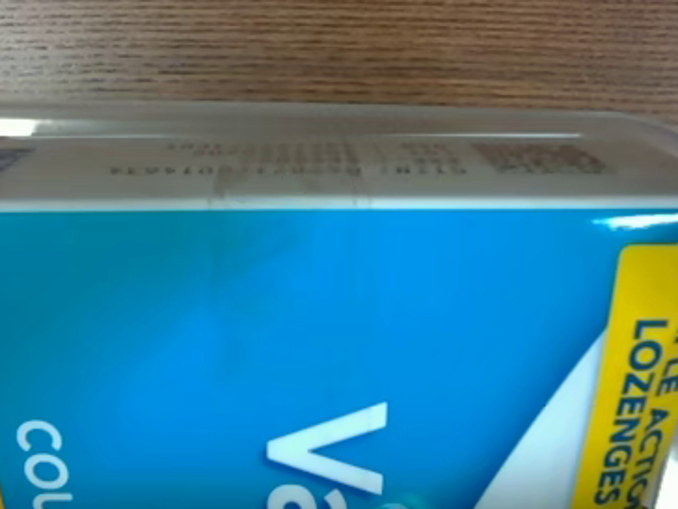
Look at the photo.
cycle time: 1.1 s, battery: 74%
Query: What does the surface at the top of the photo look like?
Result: It is brown with a streaky, wood-like grain.
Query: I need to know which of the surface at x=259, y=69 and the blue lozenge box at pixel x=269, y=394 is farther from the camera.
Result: The surface at x=259, y=69.
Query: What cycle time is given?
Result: 1.1 s
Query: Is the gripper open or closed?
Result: No gripper can be clearly seen in this photo, so I can't tell.
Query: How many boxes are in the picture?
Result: One box
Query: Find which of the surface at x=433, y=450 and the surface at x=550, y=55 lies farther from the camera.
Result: The surface at x=550, y=55.
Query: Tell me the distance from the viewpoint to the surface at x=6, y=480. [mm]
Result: 58 mm.
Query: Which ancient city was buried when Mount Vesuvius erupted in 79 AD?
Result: Pompeii
